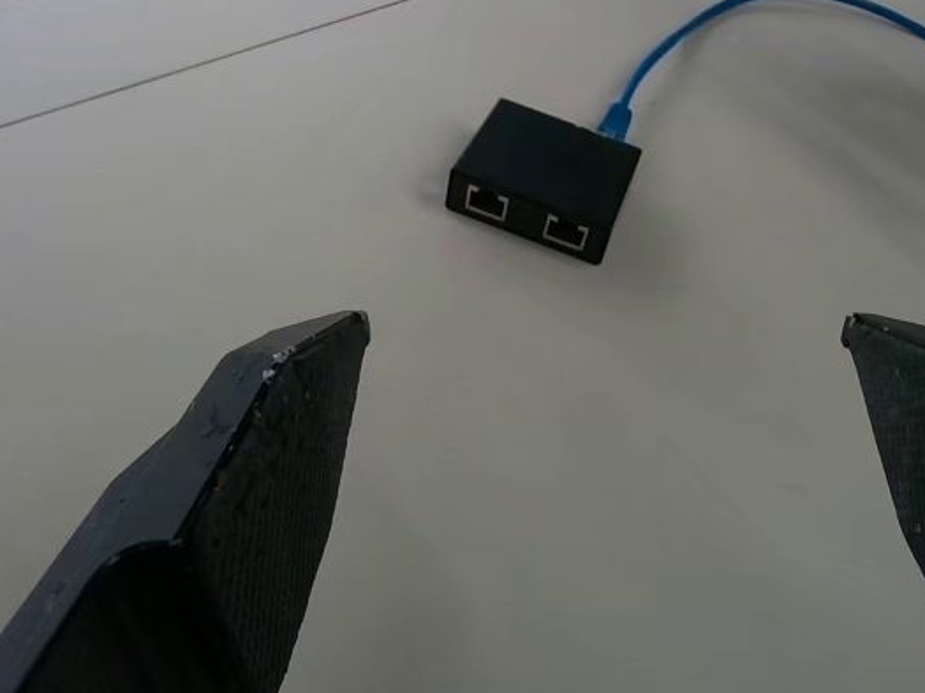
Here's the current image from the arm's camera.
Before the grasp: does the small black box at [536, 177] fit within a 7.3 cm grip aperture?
yep
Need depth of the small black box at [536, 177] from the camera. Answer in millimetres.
208 mm
